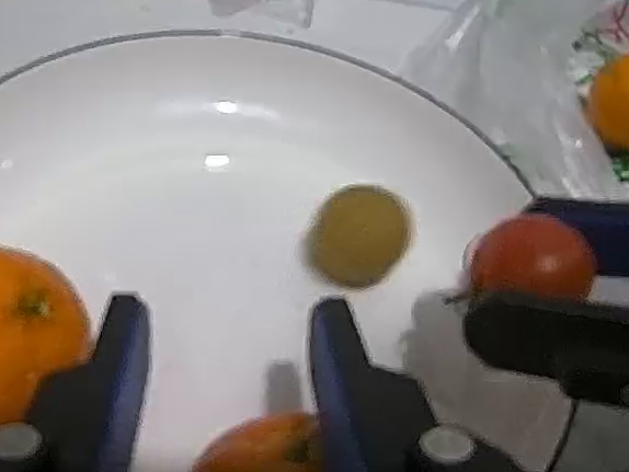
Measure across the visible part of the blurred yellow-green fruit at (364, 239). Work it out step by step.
True size ~ 2.6 cm
Opposite edges: (313, 214), (402, 259)
Size in pixels = sqrt((402 - 313)**2 + (259 - 214)**2) = 100 px
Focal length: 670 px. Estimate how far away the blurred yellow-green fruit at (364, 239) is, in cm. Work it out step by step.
Depth = focal length * true size / size in pixels = 670 * 2.6 / 100 = 17.4 cm
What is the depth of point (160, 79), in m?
0.216
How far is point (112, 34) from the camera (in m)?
0.277
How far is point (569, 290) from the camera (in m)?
0.125
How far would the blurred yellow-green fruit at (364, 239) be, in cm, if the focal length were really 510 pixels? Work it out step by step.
Depth = focal length * true size / size in pixels = 510 * 2.6 / 100 = 13.3 cm
